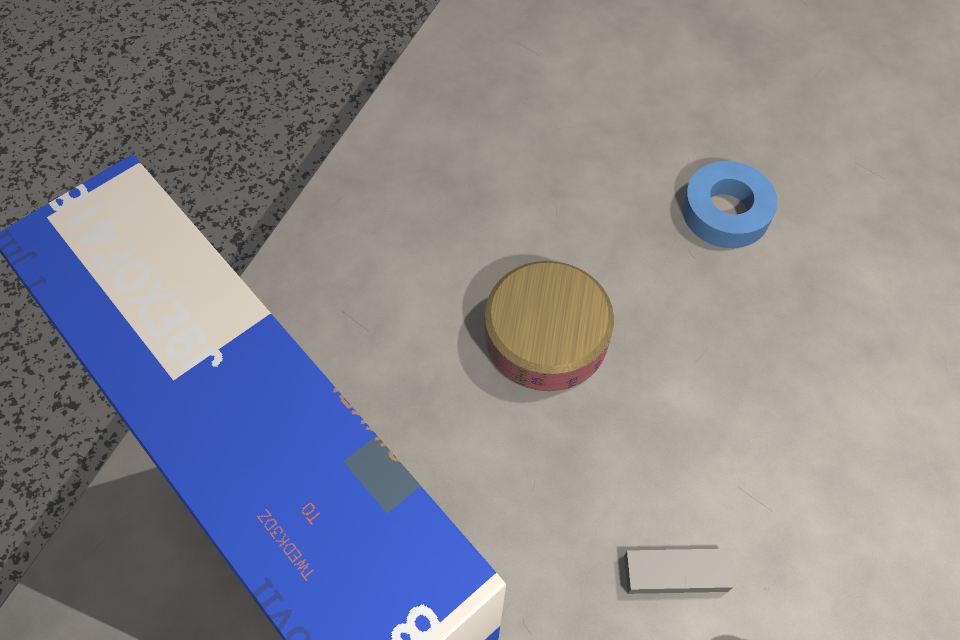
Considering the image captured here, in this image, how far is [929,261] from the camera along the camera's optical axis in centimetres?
64.6

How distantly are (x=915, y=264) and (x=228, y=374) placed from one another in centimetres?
53.5

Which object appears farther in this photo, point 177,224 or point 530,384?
point 530,384

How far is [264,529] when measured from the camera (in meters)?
0.266

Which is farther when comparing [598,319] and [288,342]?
[598,319]

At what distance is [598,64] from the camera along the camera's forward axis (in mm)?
737

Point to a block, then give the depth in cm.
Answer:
(678,571), 52.7 cm

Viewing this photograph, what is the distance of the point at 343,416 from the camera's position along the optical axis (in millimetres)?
283

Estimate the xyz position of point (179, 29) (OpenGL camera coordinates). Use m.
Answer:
(-0.610, 0.590, -1.812)

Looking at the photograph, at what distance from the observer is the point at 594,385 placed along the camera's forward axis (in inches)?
23.53

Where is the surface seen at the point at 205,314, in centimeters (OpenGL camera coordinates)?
(-9.3, 0.2, -30.1)

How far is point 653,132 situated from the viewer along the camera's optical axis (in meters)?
0.703

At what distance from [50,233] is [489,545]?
0.326 meters

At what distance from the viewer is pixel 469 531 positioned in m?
0.550

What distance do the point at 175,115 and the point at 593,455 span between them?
1389 mm

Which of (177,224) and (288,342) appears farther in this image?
(177,224)

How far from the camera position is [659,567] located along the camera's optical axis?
1.731 ft

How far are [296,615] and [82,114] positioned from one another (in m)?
1.680
